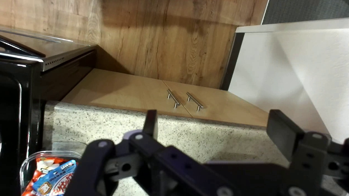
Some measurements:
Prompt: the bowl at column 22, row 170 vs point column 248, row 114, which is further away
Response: Point column 248, row 114.

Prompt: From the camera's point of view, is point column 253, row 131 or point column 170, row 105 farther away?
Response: Point column 170, row 105.

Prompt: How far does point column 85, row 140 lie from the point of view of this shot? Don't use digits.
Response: Forty-nine centimetres.

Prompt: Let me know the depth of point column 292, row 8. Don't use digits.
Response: One hundred thirty-seven centimetres.

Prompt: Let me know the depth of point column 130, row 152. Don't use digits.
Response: Eleven centimetres.

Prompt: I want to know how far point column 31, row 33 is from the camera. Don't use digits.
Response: Ninety-four centimetres.

